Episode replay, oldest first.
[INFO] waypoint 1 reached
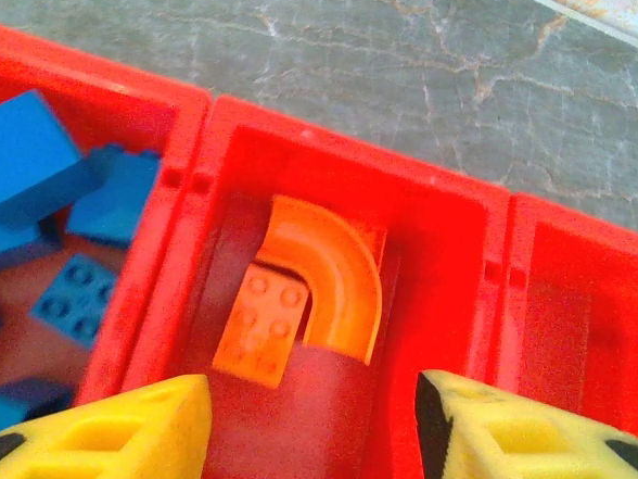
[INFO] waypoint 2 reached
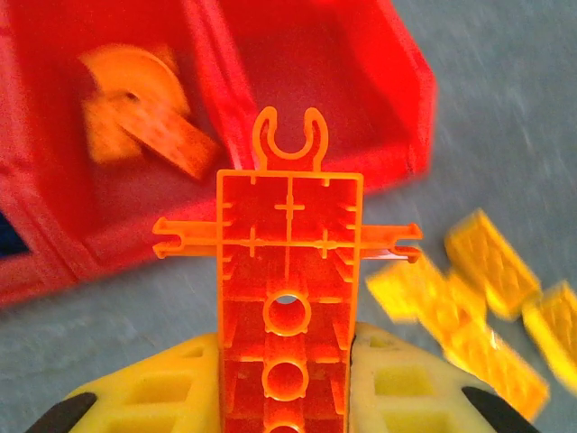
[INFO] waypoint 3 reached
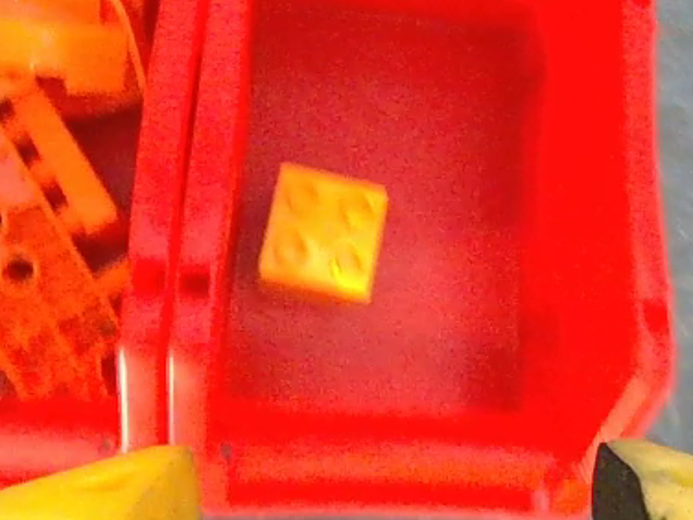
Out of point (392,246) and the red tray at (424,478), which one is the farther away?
point (392,246)
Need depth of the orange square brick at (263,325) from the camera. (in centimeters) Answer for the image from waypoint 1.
roughly 19.2 centimeters
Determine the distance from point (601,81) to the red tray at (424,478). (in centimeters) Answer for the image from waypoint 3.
roughly 12.2 centimeters
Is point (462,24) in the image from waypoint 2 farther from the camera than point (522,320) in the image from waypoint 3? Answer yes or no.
yes
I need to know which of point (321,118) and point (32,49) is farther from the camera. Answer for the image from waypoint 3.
point (321,118)
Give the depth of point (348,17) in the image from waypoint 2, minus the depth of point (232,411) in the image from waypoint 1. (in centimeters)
6.8 centimeters
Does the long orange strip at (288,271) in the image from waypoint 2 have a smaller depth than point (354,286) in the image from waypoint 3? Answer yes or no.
yes
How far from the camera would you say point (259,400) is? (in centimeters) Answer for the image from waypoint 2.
roughly 8.2 centimeters
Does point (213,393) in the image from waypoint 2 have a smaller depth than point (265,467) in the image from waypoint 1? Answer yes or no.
yes
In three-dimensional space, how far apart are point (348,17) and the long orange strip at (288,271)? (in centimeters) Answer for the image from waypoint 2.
roughly 25.6 centimeters
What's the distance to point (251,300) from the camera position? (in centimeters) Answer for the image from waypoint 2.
roughly 8.5 centimeters
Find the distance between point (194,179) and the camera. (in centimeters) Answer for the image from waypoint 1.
roughly 14.3 centimeters
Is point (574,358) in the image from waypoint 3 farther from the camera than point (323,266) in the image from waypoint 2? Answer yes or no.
yes
